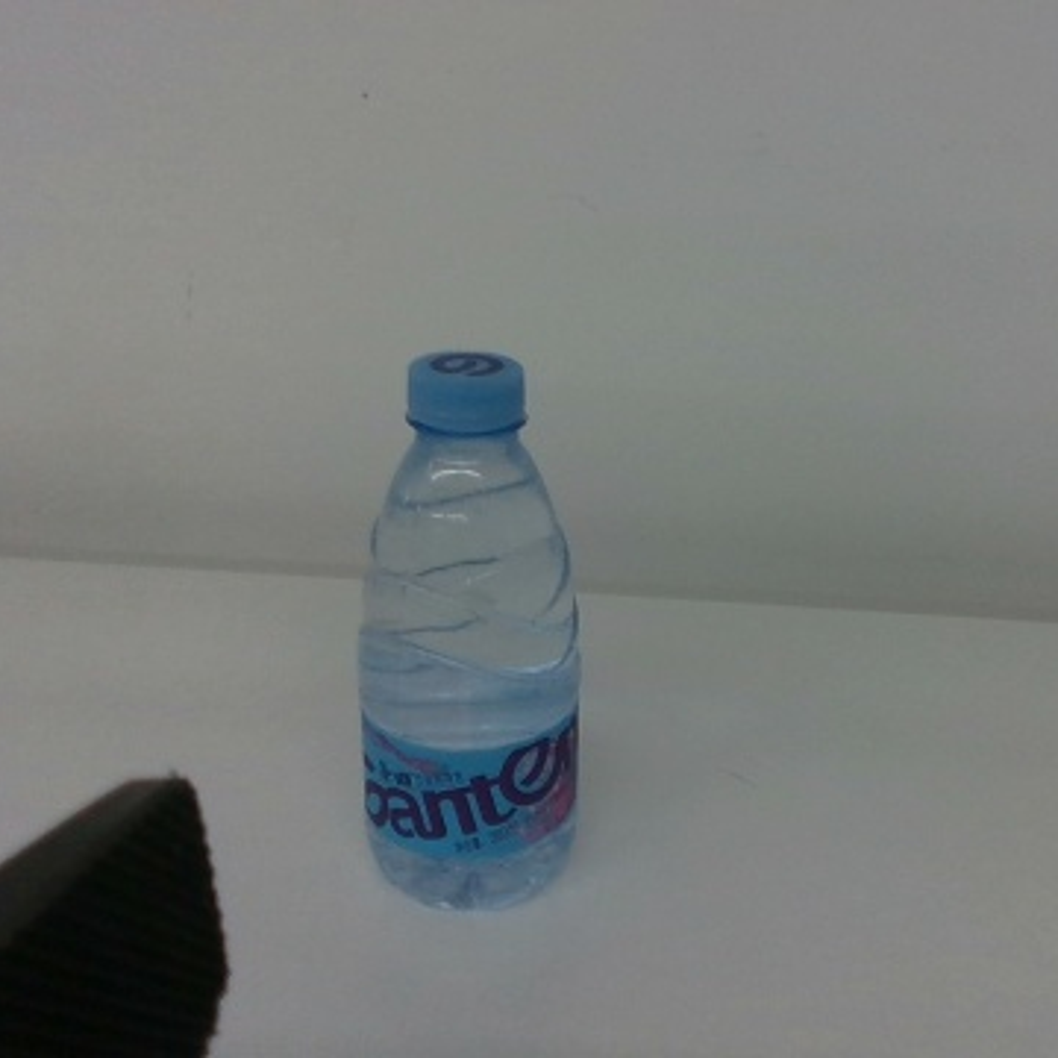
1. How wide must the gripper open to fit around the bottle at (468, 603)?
Somewhere near 2.4 inches.
